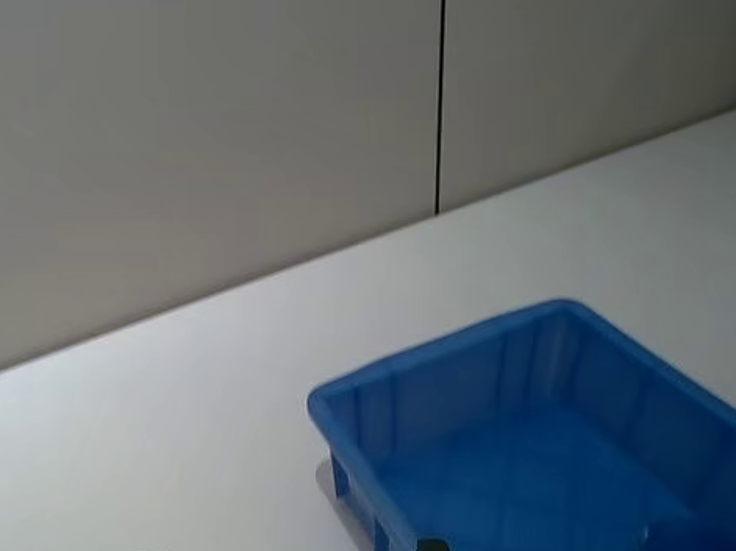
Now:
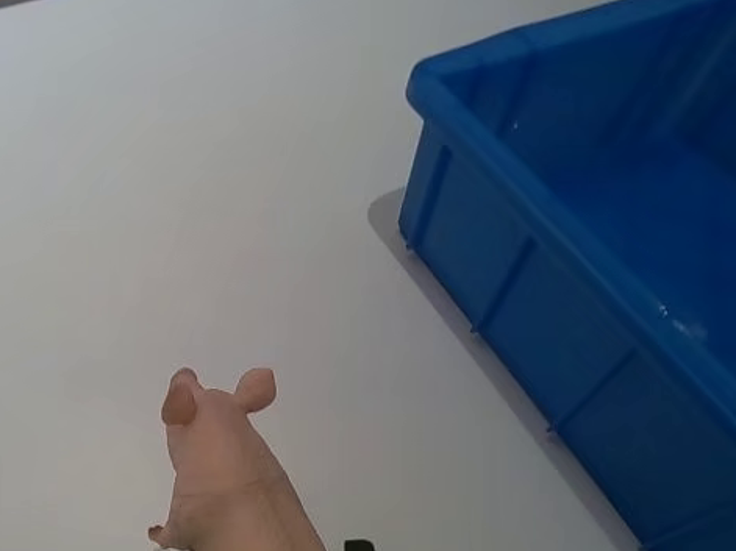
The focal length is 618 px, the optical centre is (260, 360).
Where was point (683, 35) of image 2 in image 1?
[519, 346]
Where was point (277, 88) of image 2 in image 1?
[269, 380]
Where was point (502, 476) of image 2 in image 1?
out of view
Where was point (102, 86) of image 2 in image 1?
[153, 387]
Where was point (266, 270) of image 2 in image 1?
[241, 515]
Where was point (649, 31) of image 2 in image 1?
[485, 349]
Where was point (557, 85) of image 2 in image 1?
[425, 387]
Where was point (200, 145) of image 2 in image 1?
[211, 426]
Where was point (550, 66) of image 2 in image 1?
[412, 379]
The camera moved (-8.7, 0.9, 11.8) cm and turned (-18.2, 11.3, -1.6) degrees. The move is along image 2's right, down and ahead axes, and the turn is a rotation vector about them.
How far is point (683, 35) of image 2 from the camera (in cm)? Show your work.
In image 1: (519, 346)
Lens distortion: small
Corrected for the turn = (519, 346) rotated by (18.2, -11.3, 1.6) degrees = (398, 154)
Disparity in x = 398 - 683 = -285 px
Pixels from centre = 398 - 260 = 138 px
Depth = (focal length · move right - pixels from centre · move ahead) / disparity = (618 · (-8.7) - 138 · 11.8) / (-285) = (-5376.6 - 1628.4) / (-285) = -7005 / (-285) = 24.6 cm
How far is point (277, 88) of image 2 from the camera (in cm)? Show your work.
In image 1: (269, 380)
Lens distortion: small
Corrected for the turn = (269, 380) rotated by (18.2, -11.3, 1.6) degrees = (145, 175)
Disparity in x = 145 - 277 = -132 px
Pixels from centre = 145 - 260 = -115 px
Depth = (focal length · move right - pixels from centre · move ahead) / disparity = (618 · (-8.7) - (-115) · 11.8) / (-132) = (-5376.6 - (-1357)) / (-132) = -4019.6 / (-132) = 30.5 cm
